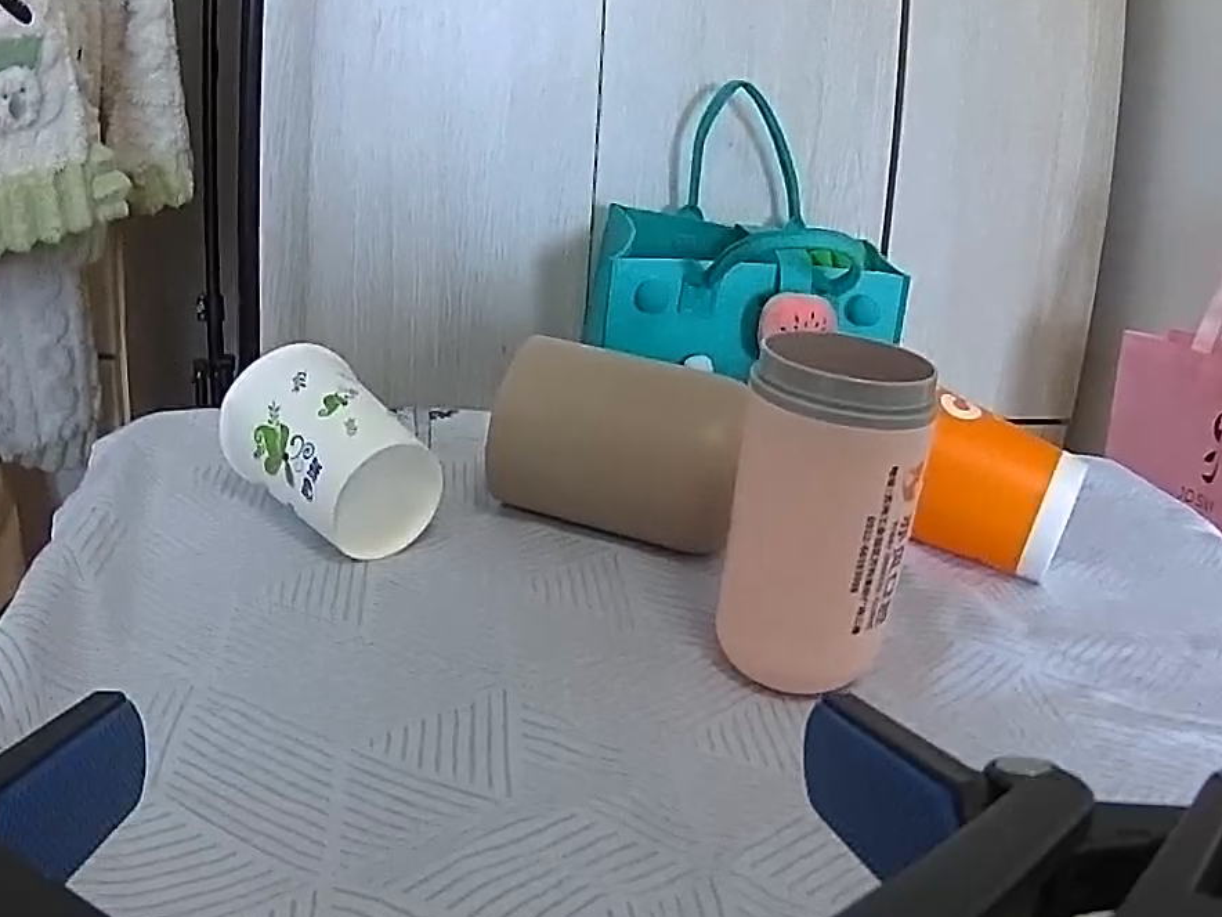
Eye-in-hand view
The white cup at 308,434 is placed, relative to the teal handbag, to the left in this shot.
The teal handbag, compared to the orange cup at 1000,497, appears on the left side in the image.
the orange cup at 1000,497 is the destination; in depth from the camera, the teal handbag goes closer
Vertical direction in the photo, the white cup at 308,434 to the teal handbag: up.
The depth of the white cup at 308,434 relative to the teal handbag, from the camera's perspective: closer.
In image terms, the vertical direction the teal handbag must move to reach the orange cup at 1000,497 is down.
